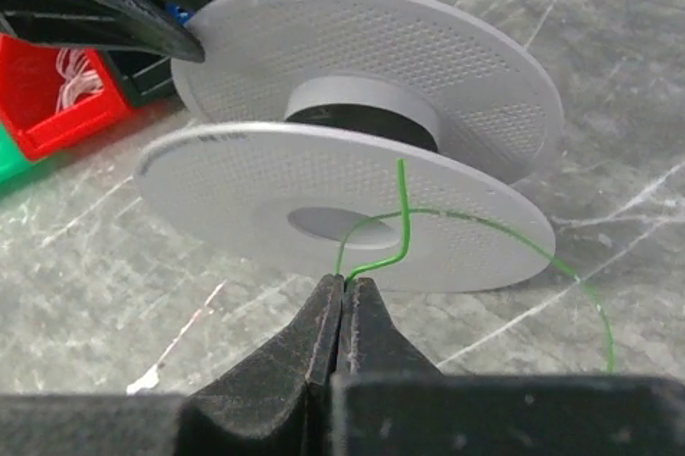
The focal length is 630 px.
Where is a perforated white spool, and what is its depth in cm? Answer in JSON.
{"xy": [297, 32], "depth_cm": 26.3}
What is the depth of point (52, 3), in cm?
25.1
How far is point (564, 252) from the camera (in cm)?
35.8
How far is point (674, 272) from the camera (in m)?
0.330
